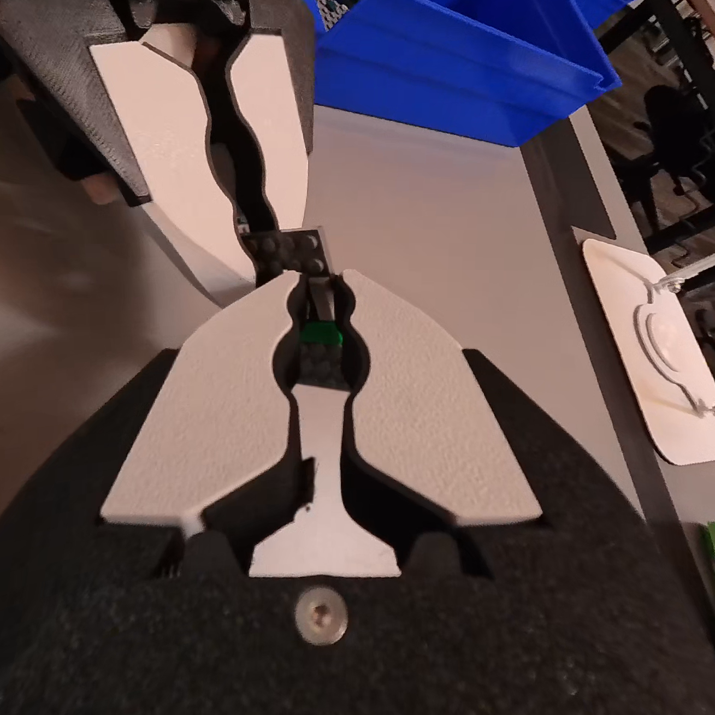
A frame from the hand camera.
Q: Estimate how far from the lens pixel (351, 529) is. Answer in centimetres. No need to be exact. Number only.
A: 23
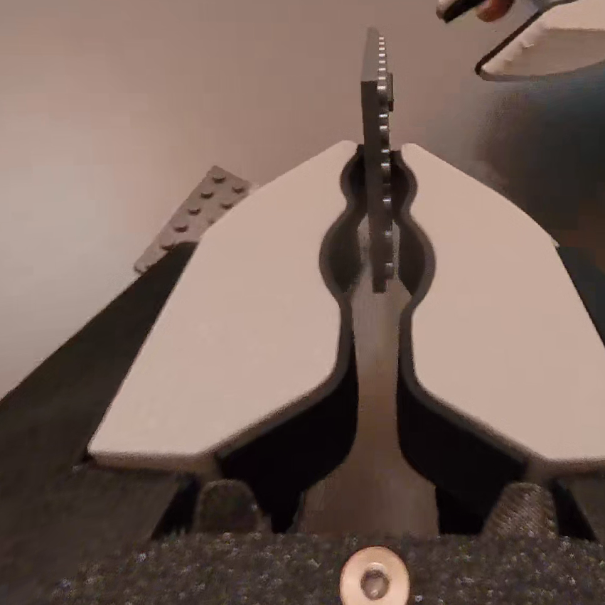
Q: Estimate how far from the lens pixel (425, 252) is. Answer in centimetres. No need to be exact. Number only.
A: 9
